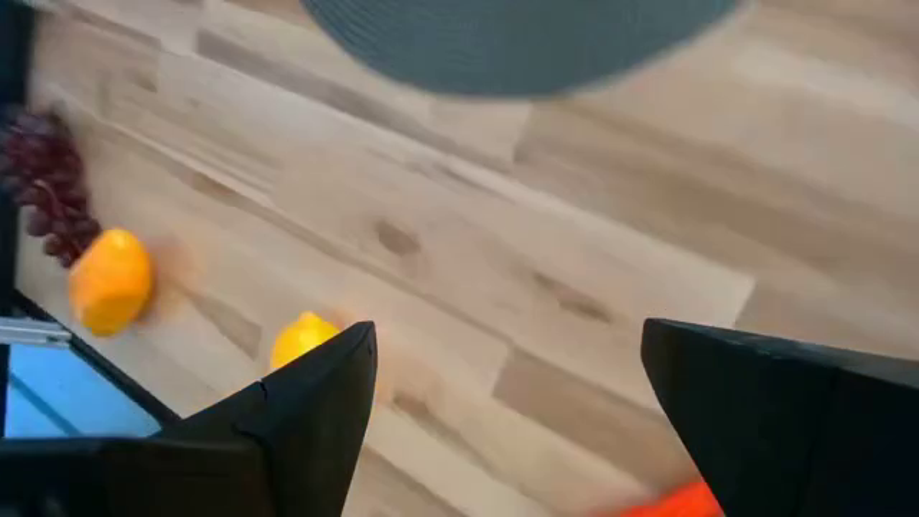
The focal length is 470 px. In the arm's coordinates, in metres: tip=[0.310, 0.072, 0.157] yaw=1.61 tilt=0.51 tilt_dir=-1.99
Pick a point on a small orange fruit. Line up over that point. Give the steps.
Small orange fruit: at (112, 270)
Spot straight below the gripper: (624, 255)
Offset right in the image ≈ -0.385 m
Offset up in the image ≈ -0.030 m
Image right, in the arm's axes = (cos(yaw), sin(yaw)) = (cos(1.61), sin(1.61)) = (-0.039, 0.999)
Image up, in the arm's axes = (-sin(yaw), cos(yaw)) = (-0.999, -0.039)
Move = offset right * image right + offset up * image up = -0.385 * (-0.039, 0.999) + (-0.030) * (-0.999, -0.039) = (0.045, -0.383) m
New position = tip + move = (0.310, 0.072) + (0.045, -0.383) = (0.355, -0.311) m
Length of the move = sqrt(0.045^2 + (-0.383)^2) = 0.386 m
Already lined up (within 0.02 m)? 0.386 >= 0.02, so no
